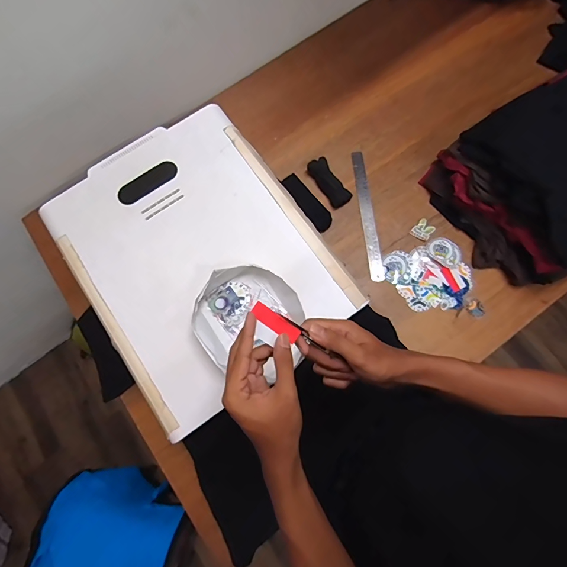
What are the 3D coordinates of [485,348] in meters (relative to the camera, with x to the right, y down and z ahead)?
(0.423, 0.137, 0.734)

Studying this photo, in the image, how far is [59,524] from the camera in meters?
0.890

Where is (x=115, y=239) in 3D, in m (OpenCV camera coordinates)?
(-0.306, -0.079, 0.635)

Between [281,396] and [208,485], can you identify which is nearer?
[281,396]

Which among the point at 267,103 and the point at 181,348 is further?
the point at 267,103

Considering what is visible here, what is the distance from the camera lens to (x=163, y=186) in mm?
656

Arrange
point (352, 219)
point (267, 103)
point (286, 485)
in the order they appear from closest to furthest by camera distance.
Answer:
point (286, 485)
point (352, 219)
point (267, 103)

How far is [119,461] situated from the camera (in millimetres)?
1406

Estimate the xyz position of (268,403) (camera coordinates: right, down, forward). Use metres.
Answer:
(-0.015, 0.125, 0.363)

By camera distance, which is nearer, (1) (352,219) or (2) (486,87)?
(1) (352,219)

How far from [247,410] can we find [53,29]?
1.125 meters

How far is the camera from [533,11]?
35.91 inches

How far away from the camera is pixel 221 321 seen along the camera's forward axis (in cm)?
58.3

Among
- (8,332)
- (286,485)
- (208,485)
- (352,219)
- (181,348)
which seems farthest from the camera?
(8,332)

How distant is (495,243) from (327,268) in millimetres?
405

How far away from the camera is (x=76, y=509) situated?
90.4 centimetres

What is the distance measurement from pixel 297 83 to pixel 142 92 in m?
0.483

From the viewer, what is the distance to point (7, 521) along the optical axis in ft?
4.585

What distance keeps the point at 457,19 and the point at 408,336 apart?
2.827ft

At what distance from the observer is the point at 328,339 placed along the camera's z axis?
393mm

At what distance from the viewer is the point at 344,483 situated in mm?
548

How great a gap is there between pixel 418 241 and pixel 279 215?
13.80 inches

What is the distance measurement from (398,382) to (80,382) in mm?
1578
